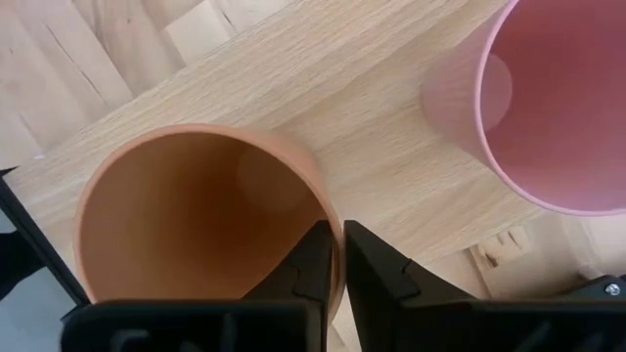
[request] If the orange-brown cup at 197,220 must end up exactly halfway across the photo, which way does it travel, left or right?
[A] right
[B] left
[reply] A
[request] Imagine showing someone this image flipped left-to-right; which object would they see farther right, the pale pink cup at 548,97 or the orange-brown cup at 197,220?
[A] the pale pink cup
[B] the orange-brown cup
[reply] B
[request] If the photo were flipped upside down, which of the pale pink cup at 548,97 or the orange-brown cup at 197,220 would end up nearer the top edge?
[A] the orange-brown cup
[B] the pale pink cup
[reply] A
